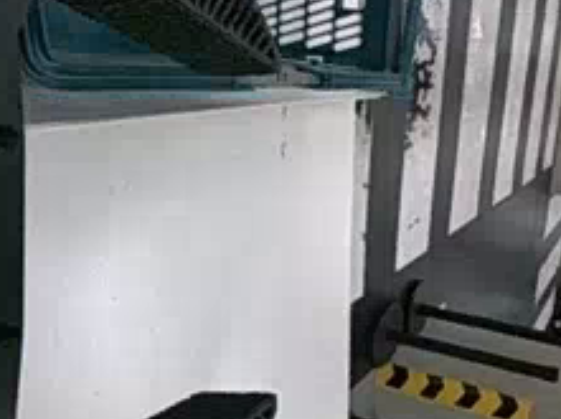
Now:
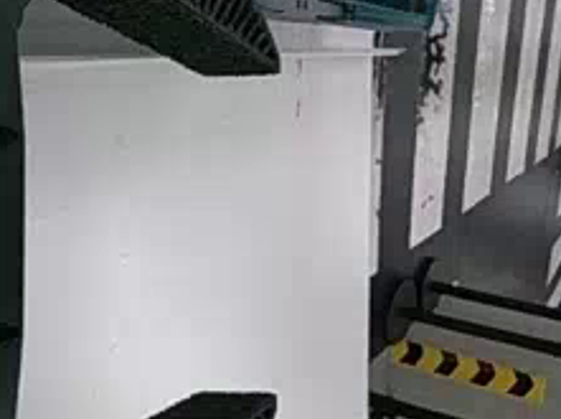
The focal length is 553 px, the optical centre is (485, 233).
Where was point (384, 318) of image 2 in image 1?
[369, 341]
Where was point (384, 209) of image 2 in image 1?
[371, 232]
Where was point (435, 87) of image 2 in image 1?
[423, 112]
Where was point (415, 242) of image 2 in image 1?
[401, 265]
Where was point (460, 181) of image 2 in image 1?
[447, 204]
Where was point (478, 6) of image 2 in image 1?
[466, 31]
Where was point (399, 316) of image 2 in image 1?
[386, 339]
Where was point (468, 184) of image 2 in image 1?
[455, 206]
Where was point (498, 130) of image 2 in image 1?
[486, 153]
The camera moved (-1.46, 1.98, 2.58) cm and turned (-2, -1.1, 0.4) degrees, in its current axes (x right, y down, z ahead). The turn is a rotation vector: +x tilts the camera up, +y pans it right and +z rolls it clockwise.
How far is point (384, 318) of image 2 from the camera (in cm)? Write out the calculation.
Match in image 1: (369, 341)
Lens distortion: small
With the camera's turn undone = (369, 341) rotated by (2, 1.1, -0.4) degrees = (381, 321)
Shift in x = 381 - 384 = -3 px, too small to triangulate
Depth: about 264.4 cm
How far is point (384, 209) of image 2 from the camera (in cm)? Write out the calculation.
Match in image 1: (371, 232)
Lens distortion: small
With the camera's turn undone = (371, 232) rotated by (2, 1.1, -0.4) degrees = (382, 213)
Shift in y = 213 - 209 = 4 px, too small to triangulate
Depth: about 242.6 cm
